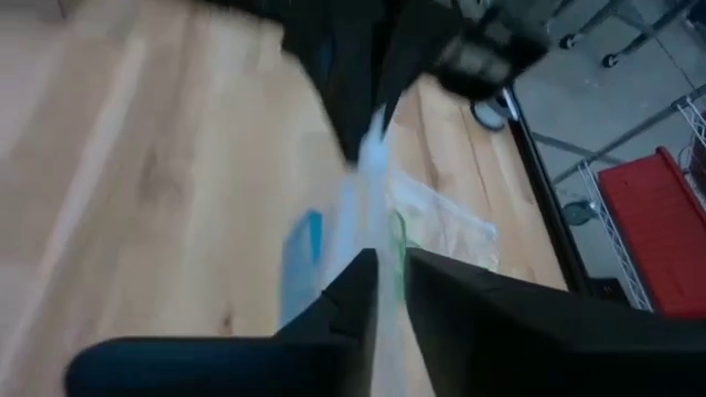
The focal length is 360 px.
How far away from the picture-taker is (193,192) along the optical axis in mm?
313

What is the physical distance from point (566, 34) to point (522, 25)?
3.57 metres

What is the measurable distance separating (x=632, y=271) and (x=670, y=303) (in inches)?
4.92

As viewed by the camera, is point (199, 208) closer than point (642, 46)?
Yes

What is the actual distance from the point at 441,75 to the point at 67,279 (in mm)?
283

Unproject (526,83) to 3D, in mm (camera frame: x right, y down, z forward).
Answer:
(1148, -788, 2383)

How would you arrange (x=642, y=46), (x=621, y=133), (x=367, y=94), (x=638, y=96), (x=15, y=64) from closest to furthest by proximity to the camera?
(x=367, y=94)
(x=15, y=64)
(x=621, y=133)
(x=638, y=96)
(x=642, y=46)

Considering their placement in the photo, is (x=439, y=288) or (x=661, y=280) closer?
(x=439, y=288)

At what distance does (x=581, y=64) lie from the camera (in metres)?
2.98

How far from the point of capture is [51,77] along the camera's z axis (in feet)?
1.02

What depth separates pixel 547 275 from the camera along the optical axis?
45.2 cm

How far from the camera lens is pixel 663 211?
3.718 feet

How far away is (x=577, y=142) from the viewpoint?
88.38 inches

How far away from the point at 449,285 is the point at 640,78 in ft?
14.37

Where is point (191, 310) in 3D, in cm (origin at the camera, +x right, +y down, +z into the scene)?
(-12.3, 8.2, 26.8)

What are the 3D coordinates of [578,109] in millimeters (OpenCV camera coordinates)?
(1580, -645, 2511)

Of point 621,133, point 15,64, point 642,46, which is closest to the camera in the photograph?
point 15,64

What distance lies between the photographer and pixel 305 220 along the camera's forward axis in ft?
1.13

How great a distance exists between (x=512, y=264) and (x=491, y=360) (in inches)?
16.09

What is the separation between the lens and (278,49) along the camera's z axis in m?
0.45

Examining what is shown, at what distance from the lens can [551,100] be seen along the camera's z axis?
2.41 meters

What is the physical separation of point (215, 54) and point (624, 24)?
458.2cm
